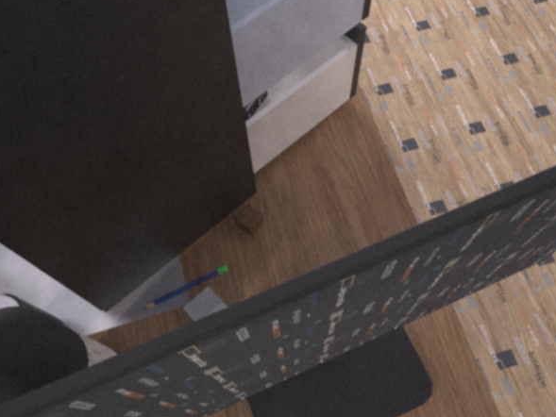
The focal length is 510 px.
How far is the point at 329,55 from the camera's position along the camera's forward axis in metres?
0.75

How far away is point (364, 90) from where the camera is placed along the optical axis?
1.63 m

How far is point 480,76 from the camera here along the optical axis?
5.374ft

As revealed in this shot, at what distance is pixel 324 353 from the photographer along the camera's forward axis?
45.9 centimetres

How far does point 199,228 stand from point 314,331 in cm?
39.3

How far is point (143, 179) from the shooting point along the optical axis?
529mm

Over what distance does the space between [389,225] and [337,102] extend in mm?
210

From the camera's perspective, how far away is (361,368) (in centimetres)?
63.7

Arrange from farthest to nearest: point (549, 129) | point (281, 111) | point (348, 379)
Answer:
point (549, 129) → point (281, 111) → point (348, 379)

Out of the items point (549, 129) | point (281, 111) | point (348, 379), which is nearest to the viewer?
point (348, 379)

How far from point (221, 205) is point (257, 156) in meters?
0.09

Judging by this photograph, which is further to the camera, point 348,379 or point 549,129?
point 549,129

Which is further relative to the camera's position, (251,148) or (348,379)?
(251,148)

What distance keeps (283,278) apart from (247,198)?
0.437 ft

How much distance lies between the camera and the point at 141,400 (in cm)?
29.8

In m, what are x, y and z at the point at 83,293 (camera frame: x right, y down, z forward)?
(-0.234, 0.103, 0.609)

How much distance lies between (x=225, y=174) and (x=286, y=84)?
0.25 m

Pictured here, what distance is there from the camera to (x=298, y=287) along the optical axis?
0.24 metres

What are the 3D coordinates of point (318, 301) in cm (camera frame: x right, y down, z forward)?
(2.1, 4.9, 26.8)

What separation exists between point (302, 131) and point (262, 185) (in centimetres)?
10.3

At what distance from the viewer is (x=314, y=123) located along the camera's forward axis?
0.78 metres

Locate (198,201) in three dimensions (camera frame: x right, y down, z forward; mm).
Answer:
(-102, -9, 648)
